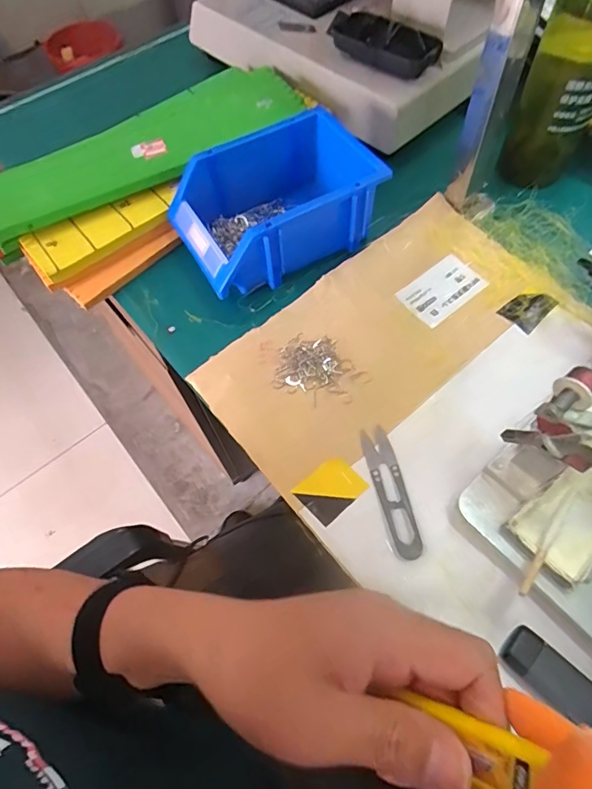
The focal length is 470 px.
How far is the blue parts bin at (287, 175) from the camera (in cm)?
45.4
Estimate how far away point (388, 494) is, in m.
0.346
